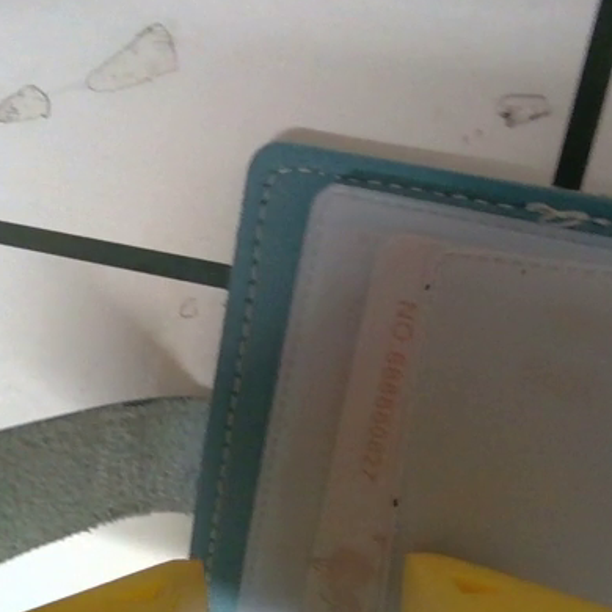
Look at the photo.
Q: If a pointer moved straight across the picture from left to right, would it pass the grey-green strap at (25, 490) before the whitish credit card at (575, 419)?
A. yes
B. no
A: A
Q: If you subtract the horizontal image position of the grey-green strap at (25, 490) from that of the whitish credit card at (575, 419), measured from the left edge, is the result positive?
A. no
B. yes
A: B
